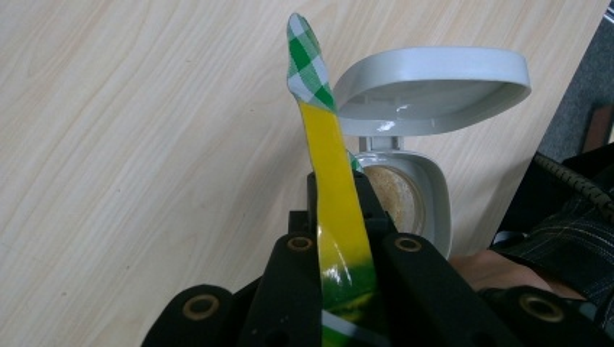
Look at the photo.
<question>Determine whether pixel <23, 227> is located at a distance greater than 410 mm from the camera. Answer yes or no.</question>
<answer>No</answer>
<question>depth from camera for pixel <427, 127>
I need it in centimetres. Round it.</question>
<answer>Approximately 17 cm</answer>
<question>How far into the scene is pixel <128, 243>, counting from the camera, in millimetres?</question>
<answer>Approximately 259 mm</answer>
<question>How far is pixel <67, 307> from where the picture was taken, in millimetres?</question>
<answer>Approximately 251 mm</answer>
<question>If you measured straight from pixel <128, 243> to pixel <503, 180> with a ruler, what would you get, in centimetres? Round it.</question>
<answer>Approximately 34 cm</answer>
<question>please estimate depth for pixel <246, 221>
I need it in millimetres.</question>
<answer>Approximately 269 mm</answer>
